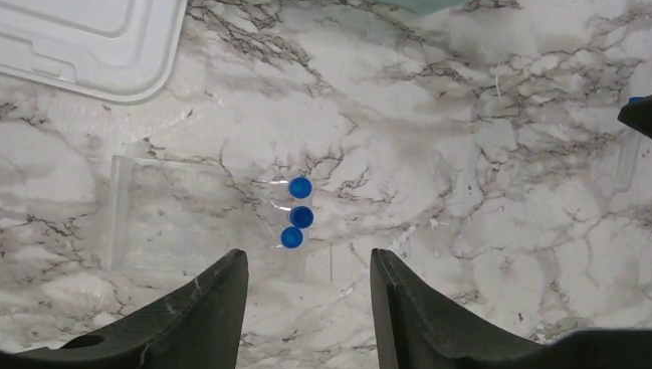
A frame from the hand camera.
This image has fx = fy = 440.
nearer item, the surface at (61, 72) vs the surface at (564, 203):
The surface at (61, 72)
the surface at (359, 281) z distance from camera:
14 in
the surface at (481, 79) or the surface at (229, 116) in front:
The surface at (229, 116)
